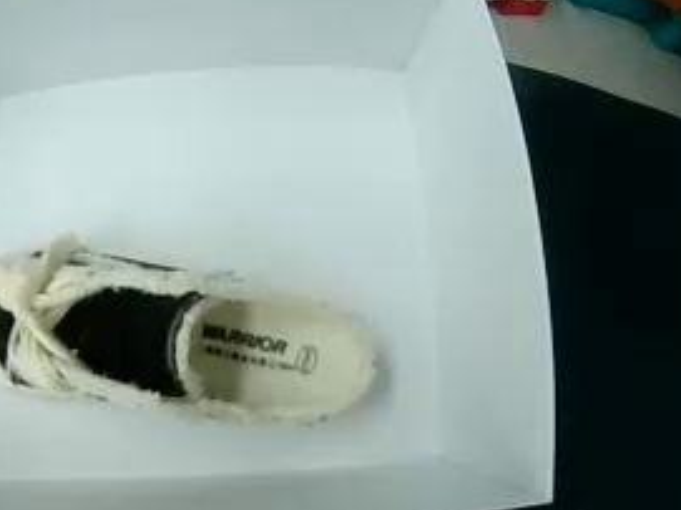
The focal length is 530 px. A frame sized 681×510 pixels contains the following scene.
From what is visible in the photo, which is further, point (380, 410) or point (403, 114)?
point (403, 114)

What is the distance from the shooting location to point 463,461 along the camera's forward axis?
11.92 inches

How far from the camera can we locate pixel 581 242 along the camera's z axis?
1.325 feet

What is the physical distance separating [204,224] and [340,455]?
0.18 metres

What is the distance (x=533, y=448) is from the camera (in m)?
0.22

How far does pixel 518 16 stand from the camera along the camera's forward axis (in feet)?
4.70

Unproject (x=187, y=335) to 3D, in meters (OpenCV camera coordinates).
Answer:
(-0.074, 0.038, 0.247)

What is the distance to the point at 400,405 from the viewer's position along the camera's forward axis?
342 millimetres

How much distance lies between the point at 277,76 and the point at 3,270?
9.22 inches

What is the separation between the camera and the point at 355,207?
0.37 m

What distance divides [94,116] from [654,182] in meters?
0.48

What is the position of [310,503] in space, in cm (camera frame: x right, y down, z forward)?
(-1.2, 11.8, 23.3)

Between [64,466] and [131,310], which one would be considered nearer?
[131,310]

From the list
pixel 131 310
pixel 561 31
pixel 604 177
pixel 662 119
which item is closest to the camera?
pixel 131 310

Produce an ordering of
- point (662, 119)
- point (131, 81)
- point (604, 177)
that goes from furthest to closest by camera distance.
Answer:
point (662, 119), point (604, 177), point (131, 81)

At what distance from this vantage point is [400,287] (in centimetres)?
36.0

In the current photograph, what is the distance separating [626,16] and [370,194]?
1.65 m

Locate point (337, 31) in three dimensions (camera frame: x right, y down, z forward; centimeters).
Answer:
(0.4, -15.4, 34.3)

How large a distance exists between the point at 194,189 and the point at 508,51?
1315 mm

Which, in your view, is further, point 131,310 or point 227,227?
point 227,227

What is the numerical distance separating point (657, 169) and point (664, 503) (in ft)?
0.99

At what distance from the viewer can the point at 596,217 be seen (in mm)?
414

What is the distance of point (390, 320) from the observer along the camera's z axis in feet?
1.16
